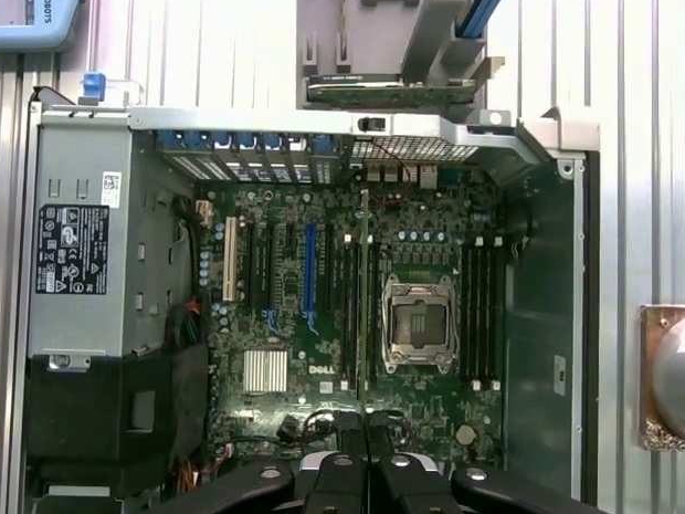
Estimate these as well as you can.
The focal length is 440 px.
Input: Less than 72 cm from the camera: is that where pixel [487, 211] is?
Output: Yes.
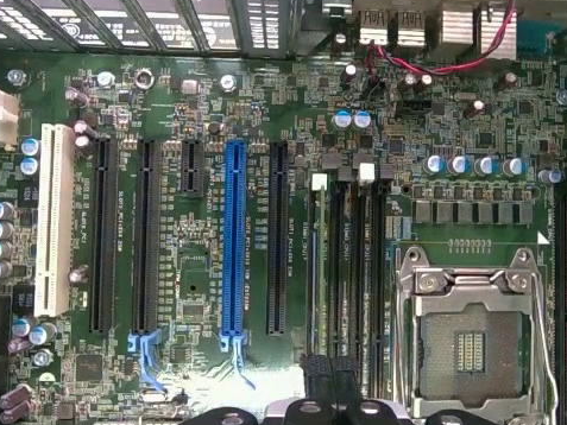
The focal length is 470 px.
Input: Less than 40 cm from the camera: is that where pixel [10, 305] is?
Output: Yes.
